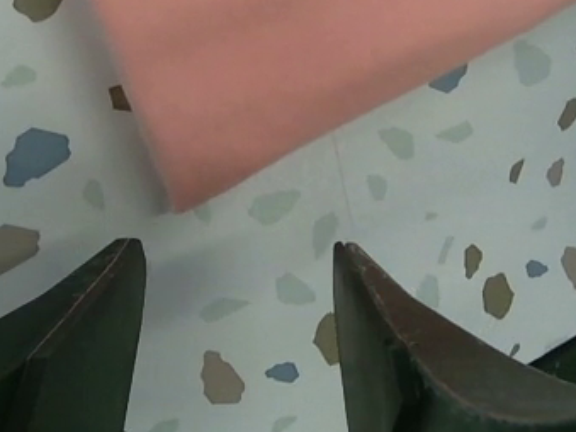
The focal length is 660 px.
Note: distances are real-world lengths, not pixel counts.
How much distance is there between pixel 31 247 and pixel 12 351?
92 mm

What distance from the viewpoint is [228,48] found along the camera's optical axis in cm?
16.4

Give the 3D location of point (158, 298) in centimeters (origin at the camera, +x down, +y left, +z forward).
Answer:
(2.3, 3.7, 19.3)

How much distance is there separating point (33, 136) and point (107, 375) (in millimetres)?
77

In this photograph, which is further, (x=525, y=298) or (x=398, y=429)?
(x=525, y=298)

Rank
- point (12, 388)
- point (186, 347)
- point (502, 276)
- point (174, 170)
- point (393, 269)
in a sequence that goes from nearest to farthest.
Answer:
1. point (12, 388)
2. point (174, 170)
3. point (186, 347)
4. point (393, 269)
5. point (502, 276)

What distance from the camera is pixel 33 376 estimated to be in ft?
0.26

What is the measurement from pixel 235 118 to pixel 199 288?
5.5cm

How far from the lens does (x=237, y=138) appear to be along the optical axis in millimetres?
173

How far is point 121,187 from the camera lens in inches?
7.07

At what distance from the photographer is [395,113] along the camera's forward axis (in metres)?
0.21

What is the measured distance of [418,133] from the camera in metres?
0.22

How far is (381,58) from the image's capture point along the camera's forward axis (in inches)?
7.34

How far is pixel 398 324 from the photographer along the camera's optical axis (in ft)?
0.32

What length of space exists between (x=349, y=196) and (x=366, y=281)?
10.0cm

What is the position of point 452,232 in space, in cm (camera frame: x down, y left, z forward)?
(0.5, -5.8, 23.7)

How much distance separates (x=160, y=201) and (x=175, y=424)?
0.07 meters

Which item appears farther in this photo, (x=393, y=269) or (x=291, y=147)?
(x=393, y=269)

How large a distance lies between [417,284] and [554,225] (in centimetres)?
6.7

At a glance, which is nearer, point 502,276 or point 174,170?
point 174,170

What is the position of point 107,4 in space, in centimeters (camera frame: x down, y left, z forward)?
(-4.9, 4.2, 14.8)

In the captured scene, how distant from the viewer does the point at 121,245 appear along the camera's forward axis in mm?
139

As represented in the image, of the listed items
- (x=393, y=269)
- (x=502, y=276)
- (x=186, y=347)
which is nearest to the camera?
(x=186, y=347)
